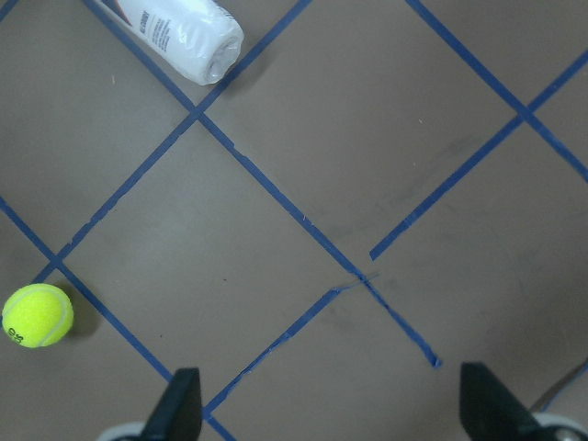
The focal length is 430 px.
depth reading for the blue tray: not in this picture
